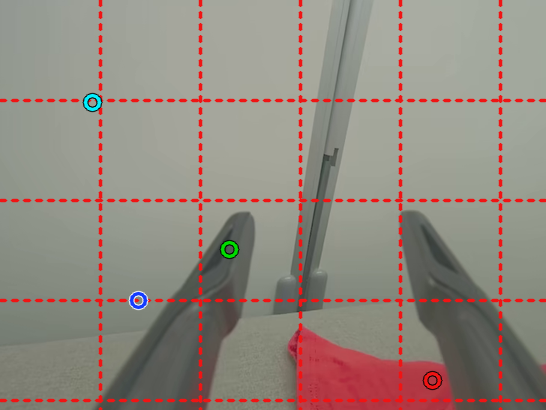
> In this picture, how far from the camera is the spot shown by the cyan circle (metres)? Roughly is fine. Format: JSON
{"value_m": 0.53}
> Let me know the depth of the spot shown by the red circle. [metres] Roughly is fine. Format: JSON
{"value_m": 0.31}
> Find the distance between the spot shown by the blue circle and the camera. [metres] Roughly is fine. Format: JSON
{"value_m": 0.66}
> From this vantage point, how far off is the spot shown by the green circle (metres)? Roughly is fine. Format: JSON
{"value_m": 0.09}
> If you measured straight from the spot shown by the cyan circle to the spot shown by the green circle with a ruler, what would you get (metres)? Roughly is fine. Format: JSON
{"value_m": 0.51}
